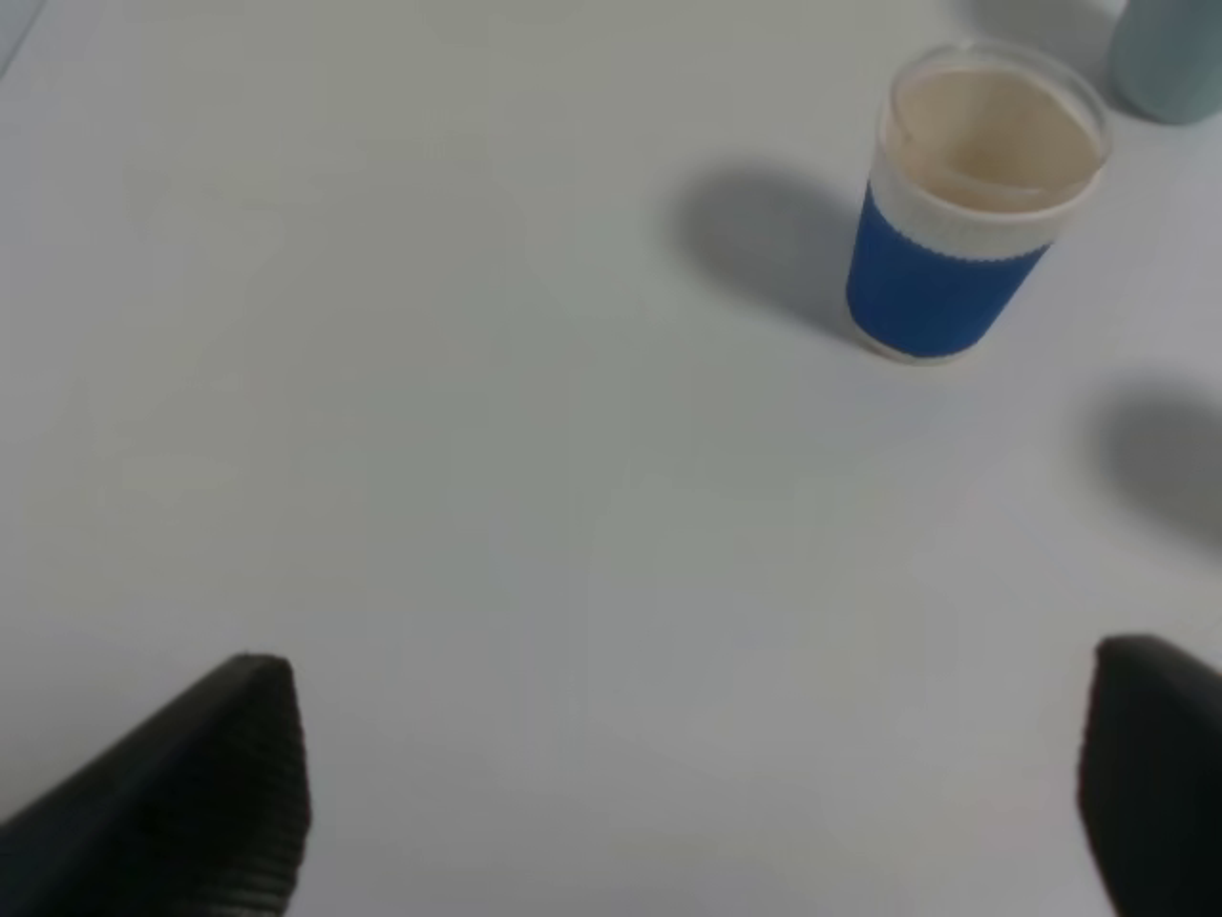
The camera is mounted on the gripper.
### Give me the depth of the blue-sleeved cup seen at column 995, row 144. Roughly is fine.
38 cm

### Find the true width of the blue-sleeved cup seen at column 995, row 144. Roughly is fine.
6 cm

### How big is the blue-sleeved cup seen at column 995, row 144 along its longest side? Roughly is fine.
11 cm

